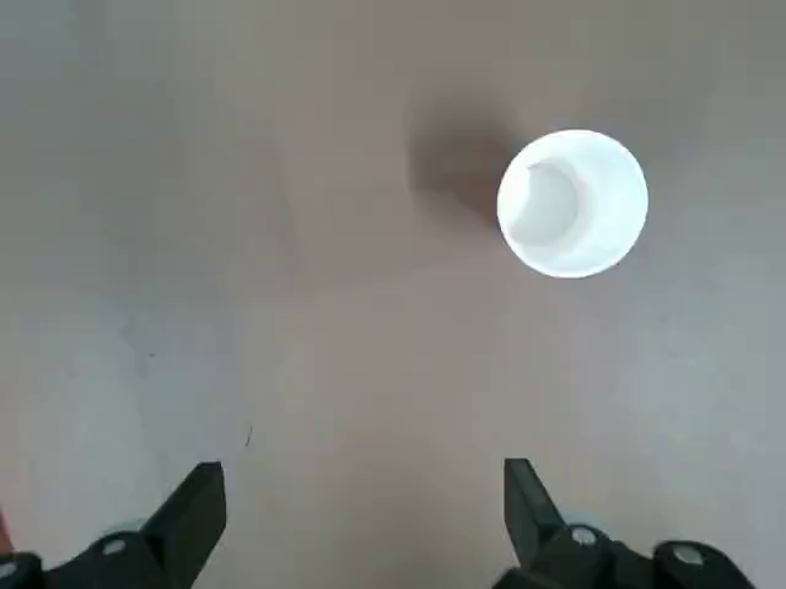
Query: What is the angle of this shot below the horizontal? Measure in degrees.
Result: About 79 degrees.
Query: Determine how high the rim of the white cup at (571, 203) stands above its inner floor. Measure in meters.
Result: About 0.085 m.
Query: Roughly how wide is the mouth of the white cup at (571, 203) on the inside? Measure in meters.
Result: About 0.067 m.
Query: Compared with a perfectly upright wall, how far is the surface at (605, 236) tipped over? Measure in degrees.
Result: About 6 degrees.
